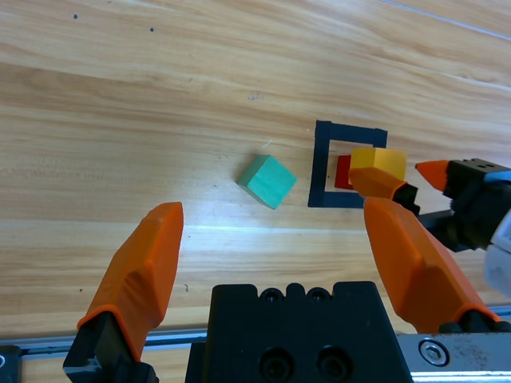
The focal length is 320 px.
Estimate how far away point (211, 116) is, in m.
0.332
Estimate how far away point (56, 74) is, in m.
0.286
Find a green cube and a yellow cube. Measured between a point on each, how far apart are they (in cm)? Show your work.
Green cube: at (267, 179), depth ≈ 31.5 cm
Yellow cube: at (389, 159), depth ≈ 31.8 cm
Gap in the image plane ≈ 12.6 cm
Depth gap = 31.8 - 31.5 = 0.3 cm
Total distance = √(gap in the image plane² + depth gap²) = √(12.6² + 0.3²) = 12.6 cm
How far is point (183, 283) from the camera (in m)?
0.342
